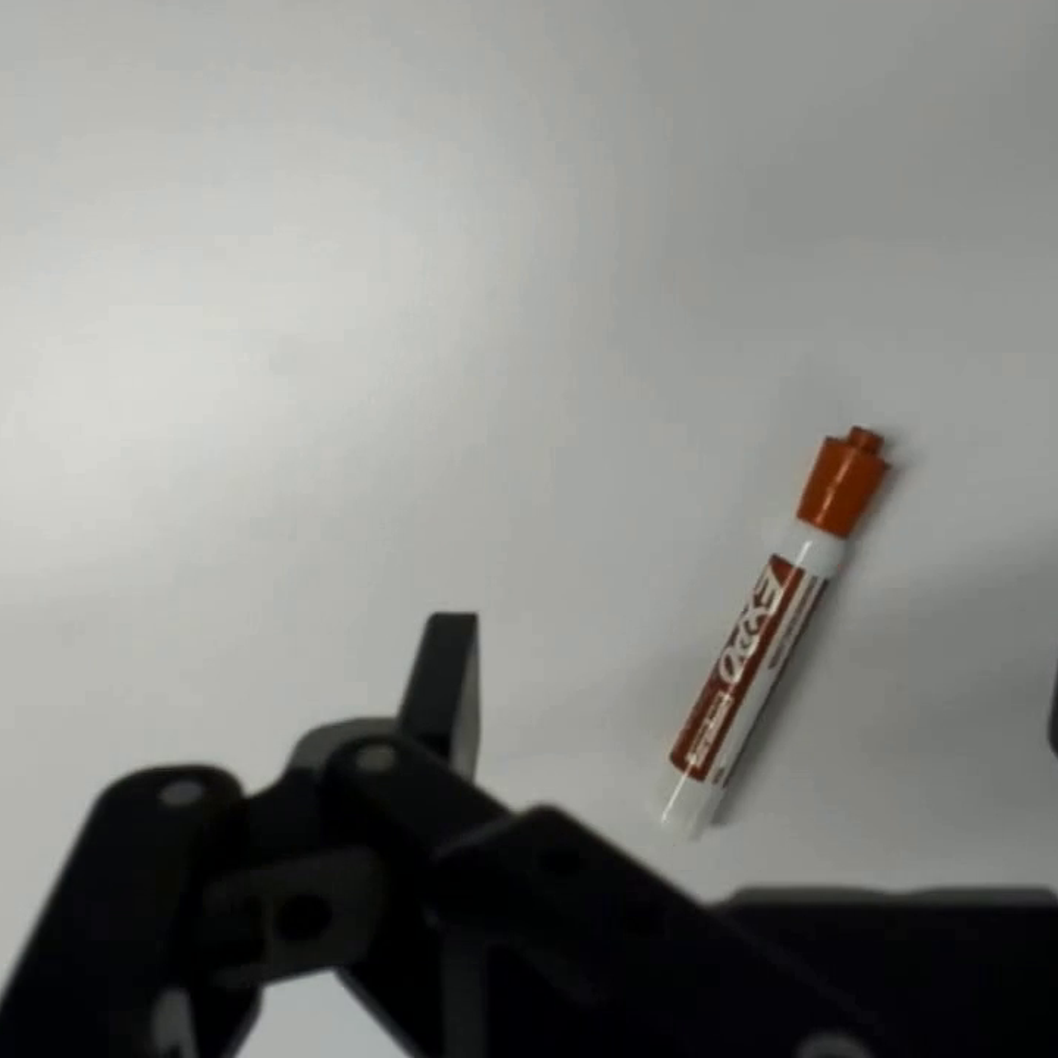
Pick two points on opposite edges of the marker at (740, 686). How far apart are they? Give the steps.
Real size ≈ 12.1 cm
Edge pixels: (669, 829), (868, 431)
Size in pixels = √((868 - 669)² + (829 - 431)²) = 445 px
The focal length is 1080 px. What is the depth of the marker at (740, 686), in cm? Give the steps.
Depth = focal length × real size / size in pixels = 1080 × 12.1 / 445 = 29.4 cm
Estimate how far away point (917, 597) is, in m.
0.29
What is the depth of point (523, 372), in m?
0.30
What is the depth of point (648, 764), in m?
0.30
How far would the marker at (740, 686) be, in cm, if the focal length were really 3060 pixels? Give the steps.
Depth = focal length × real size / size in pixels = 3060 × 12.1 / 445 = 83.2 cm
